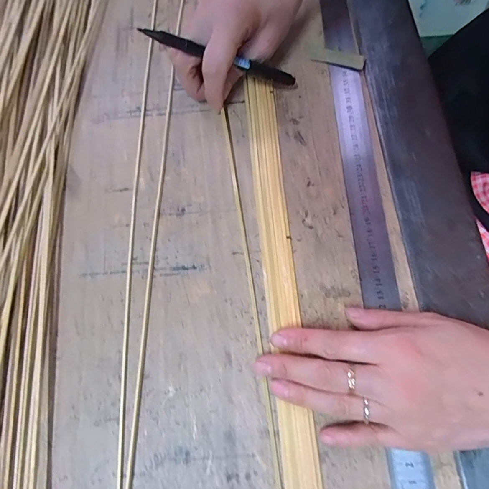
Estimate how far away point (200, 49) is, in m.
0.264
